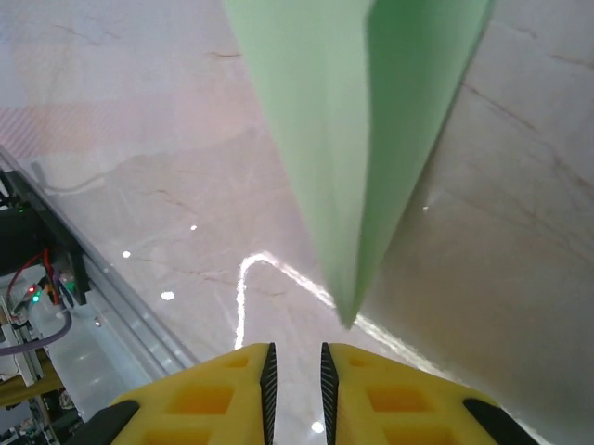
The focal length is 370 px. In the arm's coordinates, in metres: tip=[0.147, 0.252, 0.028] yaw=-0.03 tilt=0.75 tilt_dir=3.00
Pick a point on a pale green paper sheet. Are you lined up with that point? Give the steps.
Pale green paper sheet: at (355, 78)
Spot straight below the gripper: (343, 325)
Gap right in the picture ~ 0.001 m
Gap up in the picture ~ 0.067 m
Picture right, in the arm's axes = (cos(yaw), sin(yaw)) = (cos(-0.03), sin(-0.03)) = (1.000, -0.030)
Picture up, in the arm's axes = (-sin(yaw), cos(yaw)) = (0.030, 1.000)
Move = gap right * picture right + gap up * picture up = 0.001 * (1.000, -0.030) + 0.067 * (0.030, 1.000) = (0.003, 0.067) m
Target = tip + move = (0.147, 0.252) + (0.003, 0.067) = (0.150, 0.319) m
Distance to move = sqrt(0.003**2 + 0.067**2) = 0.067 m
Lined up (within 0.02 m)? 0.067 >= 0.02, so no
